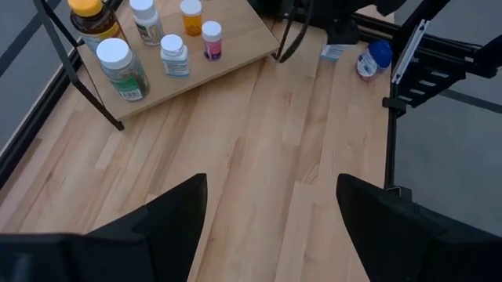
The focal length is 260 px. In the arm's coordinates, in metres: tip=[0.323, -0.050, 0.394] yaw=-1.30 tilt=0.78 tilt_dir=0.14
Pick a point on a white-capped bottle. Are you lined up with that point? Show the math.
White-capped bottle: at (173, 48)
Going straight down, the gripper lands at: (231, 241)
Error right in the picture ~ -0.122 m
Error up in the picture ~ 0.318 m
Picture right, in the arm's axes = (cos(yaw), sin(yaw)) = (cos(-1.30), sin(-1.30)) = (0.267, -0.964)
Picture up, in the arm's axes = (-sin(yaw), cos(yaw)) = (0.964, 0.267)
Move = error right * picture right + error up * picture up = -0.122 * (0.267, -0.964) + 0.318 * (0.964, 0.267) = (0.274, 0.203) m
New position = tip + move = (0.323, -0.050) + (0.274, 0.203) = (0.597, 0.153) m
Distance to move = sqrt(0.274**2 + 0.203**2) = 0.341 m
Lined up (within 0.02 m)? 0.341 >= 0.02, so no
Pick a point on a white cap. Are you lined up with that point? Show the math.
White cap: at (114, 52)
Going straight down, the gripper lands at: (231, 241)
Error right in the picture ~ -0.206 m
Error up in the picture ~ 0.271 m
Picture right, in the arm's axes = (cos(yaw), sin(yaw)) = (cos(-1.30), sin(-1.30)) = (0.267, -0.964)
Picture up, in the arm's axes = (-sin(yaw), cos(yaw)) = (0.964, 0.267)
Move = error right * picture right + error up * picture up = -0.206 * (0.267, -0.964) + 0.271 * (0.964, 0.267) = (0.206, 0.271) m
New position = tip + move = (0.323, -0.050) + (0.206, 0.271) = (0.529, 0.221) m
Distance to move = sqrt(0.206**2 + 0.271**2) = 0.340 m
Lined up (within 0.02 m)? 0.340 >= 0.02, so no
